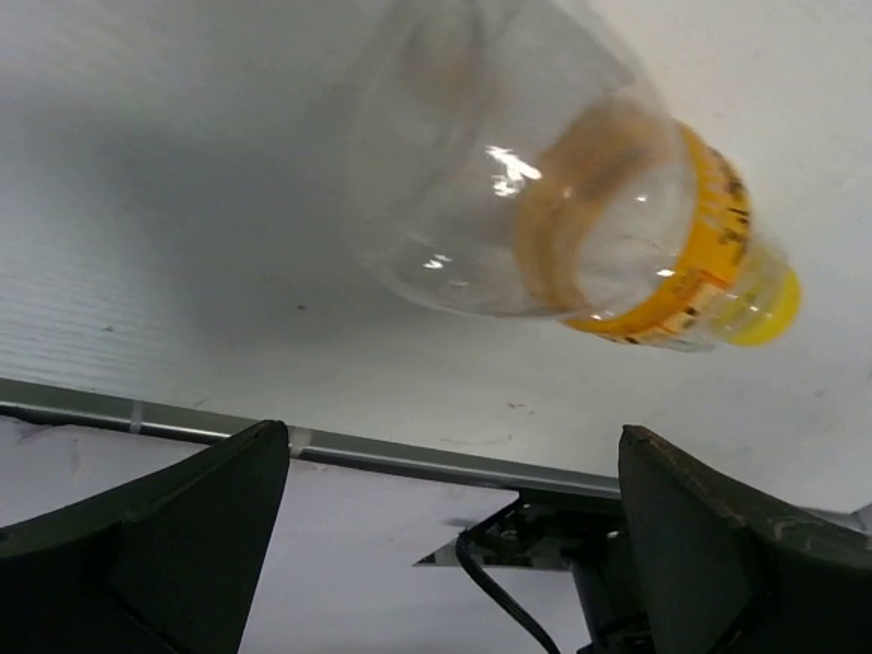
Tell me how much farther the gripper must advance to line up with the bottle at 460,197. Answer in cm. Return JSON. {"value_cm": 6.7}
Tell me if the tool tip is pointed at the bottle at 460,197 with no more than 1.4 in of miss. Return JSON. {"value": true}
